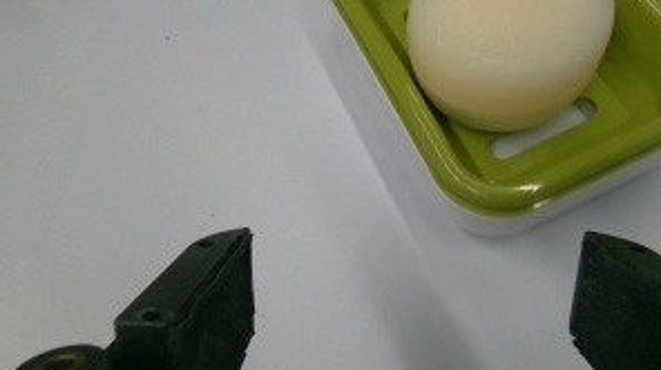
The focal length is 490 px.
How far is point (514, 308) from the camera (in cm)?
16.4
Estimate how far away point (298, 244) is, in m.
0.182
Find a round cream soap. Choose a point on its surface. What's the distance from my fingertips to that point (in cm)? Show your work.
Where the fingertips would meet: at (403, 250), depth ~ 11.2 cm
Round cream soap: at (510, 34), depth ~ 14.5 cm
Ahead = object depth - fingertip depth = 14.5 - 11.2 = 3.3 cm
Right of the fingertips ~ 3.4 cm
Down from the fingertips ~ -6.3 cm
Distance = sqrt(ahead**2 + right**2 + down**2) = sqrt(3.3**2 + 3.4**2 + (-6.3)**2) = 7.9 cm
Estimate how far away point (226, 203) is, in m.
0.192
